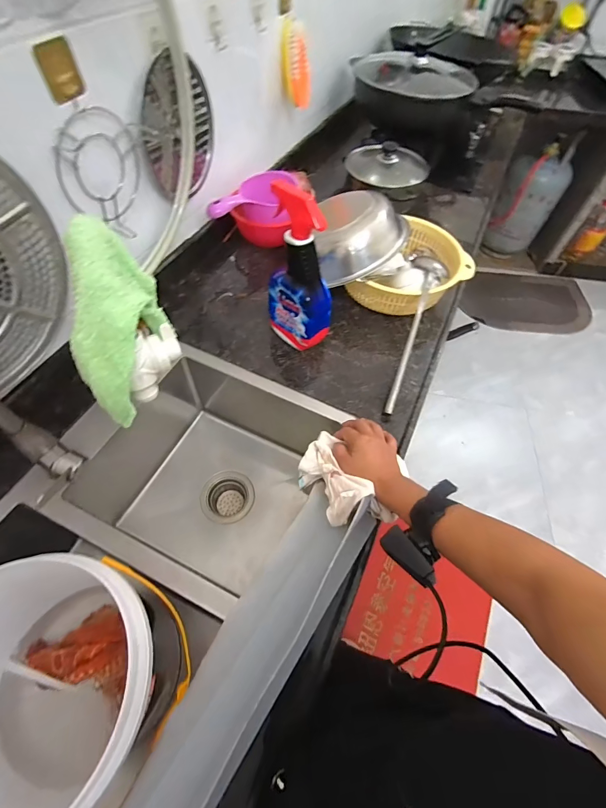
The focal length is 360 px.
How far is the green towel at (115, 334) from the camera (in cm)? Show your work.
Edges: (82, 214), (152, 399)
Physical size across the line of sight ~ 23.0 cm
Apparent size = sqrt((152 - 82)**2 + (399 - 214)**2) = 198 px
Depth = focal length * physical size / apparent size = 360 * 23.0 / 198 = 41.8 cm
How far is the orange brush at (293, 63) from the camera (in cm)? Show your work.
Edges: (291, 16), (299, 109)
Physical size across the line of sight ~ 22.6 cm
Apparent size = sqrt((299 - 291)**2 + (109 - 16)**2) = 93 px
Depth = focal length * physical size / apparent size = 360 * 22.6 / 93 = 87.5 cm
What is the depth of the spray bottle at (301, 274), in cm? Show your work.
Edges: (297, 186), (297, 350)
Physical size across the line of sight ~ 27.8 cm
Apparent size = 350 - 186 = 164 px
Depth = focal length * physical size / apparent size = 360 * 27.8 / 164 = 61.0 cm
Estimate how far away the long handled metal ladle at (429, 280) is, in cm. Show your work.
Edges: (421, 254), (391, 415)
Physical size across the line of sight ~ 30.3 cm
Apparent size = sqrt((421 - 391)**2 + (415 - 254)**2) = 164 px
Depth = focal length * physical size / apparent size = 360 * 30.3 / 164 = 66.5 cm
